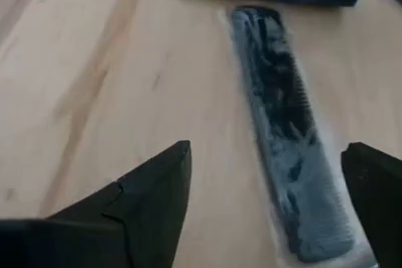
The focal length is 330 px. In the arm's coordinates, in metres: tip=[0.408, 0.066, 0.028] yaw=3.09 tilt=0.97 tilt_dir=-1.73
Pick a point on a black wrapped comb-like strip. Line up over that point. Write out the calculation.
Black wrapped comb-like strip: at (282, 155)
Spot straight below the gripper: (248, 185)
Offset right in the picture ≈ 0.014 m
Offset up in the picture ≈ 0.014 m
Picture right, in the arm's axes = (cos(yaw), sin(yaw)) = (cos(3.09), sin(3.09)) = (-0.999, 0.052)
Picture up, in the arm's axes = (-sin(yaw), cos(yaw)) = (-0.052, -0.999)
Move = offset right × picture right + offset up × picture up = 0.014 × (-0.999, 0.052) + 0.014 × (-0.052, -0.999) = (-0.015, -0.013) m
New position = tip + move = (0.408, 0.066) + (-0.015, -0.013) = (0.393, 0.053) m
Distance to move = √((-0.015)² + (-0.013)²) = 0.01985 m
Already lined up (within 0.02 m)? 0.01985 < 0.02, so yes
